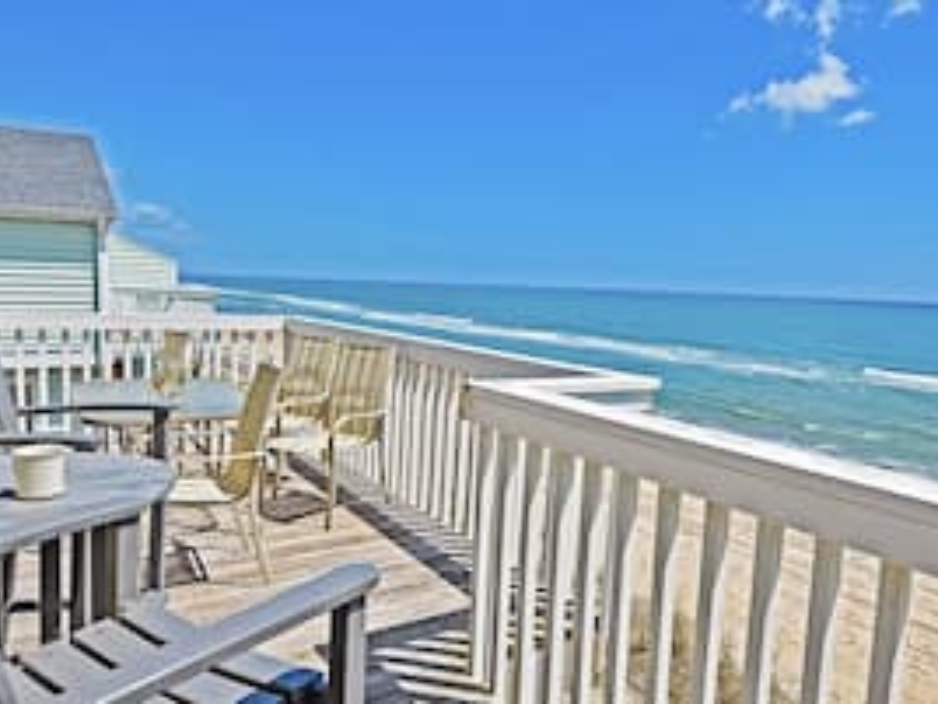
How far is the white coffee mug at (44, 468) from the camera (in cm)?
186.7
